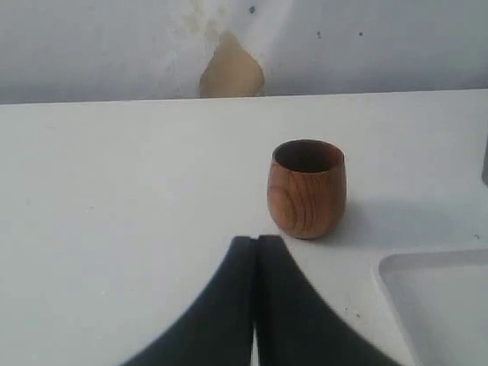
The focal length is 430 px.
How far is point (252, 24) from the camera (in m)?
0.732
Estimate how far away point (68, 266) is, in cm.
38.9
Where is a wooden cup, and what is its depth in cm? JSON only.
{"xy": [307, 188], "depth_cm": 37.0}
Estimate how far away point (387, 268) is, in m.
0.376
